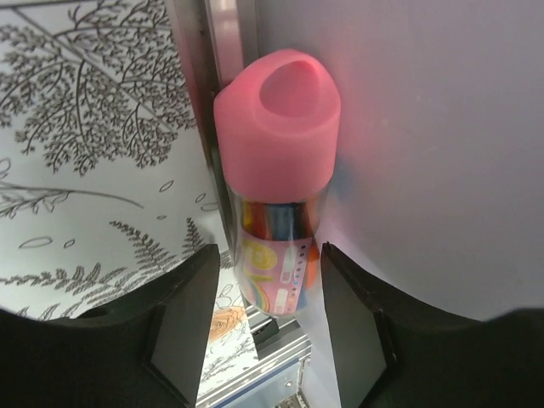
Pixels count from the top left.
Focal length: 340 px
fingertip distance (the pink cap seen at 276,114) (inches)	2.8
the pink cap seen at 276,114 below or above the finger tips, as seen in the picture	above
